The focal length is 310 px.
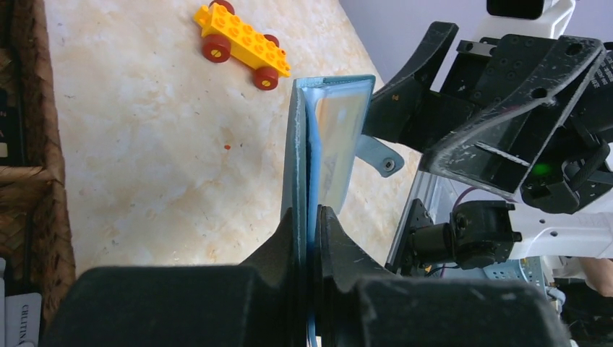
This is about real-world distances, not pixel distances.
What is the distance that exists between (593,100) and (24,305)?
38.6 centimetres

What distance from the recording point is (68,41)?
0.730ft

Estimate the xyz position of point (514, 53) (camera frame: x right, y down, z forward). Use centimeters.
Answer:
(13.9, -8.2, 21.2)

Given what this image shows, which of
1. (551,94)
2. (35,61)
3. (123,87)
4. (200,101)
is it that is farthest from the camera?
(200,101)

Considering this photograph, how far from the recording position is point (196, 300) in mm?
32

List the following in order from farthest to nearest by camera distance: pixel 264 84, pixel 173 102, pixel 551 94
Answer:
pixel 264 84, pixel 173 102, pixel 551 94

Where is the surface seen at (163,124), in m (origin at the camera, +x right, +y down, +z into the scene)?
(-0.124, -0.041, 0.260)

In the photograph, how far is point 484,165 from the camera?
19.3 cm

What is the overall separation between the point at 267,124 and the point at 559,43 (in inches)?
10.31

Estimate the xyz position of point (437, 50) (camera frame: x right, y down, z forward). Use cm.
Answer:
(9.5, -9.2, 23.3)

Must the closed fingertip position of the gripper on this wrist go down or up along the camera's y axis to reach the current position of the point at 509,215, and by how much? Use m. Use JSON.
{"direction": "down", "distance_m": 0.038}

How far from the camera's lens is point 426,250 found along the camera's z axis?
0.49 meters

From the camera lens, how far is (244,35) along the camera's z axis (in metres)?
0.32

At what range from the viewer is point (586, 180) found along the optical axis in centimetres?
28.6

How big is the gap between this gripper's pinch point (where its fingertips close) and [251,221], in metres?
0.16

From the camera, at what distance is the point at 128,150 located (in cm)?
23.3

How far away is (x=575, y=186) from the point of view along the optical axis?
28.6 centimetres

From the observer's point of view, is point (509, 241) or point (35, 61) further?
point (509, 241)

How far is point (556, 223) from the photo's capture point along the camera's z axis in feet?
1.30

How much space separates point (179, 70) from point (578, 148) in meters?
0.36

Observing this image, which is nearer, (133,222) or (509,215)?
(133,222)

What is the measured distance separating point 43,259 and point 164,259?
7.9 centimetres

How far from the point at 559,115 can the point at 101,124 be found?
0.30 metres

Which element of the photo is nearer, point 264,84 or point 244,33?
point 244,33

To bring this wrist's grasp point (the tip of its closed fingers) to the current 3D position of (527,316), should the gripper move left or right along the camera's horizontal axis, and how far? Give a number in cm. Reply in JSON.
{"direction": "right", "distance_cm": 2.2}

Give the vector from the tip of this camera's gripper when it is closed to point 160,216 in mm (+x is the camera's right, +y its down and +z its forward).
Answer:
(-115, 13, 88)

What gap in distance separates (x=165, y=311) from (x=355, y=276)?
0.178ft
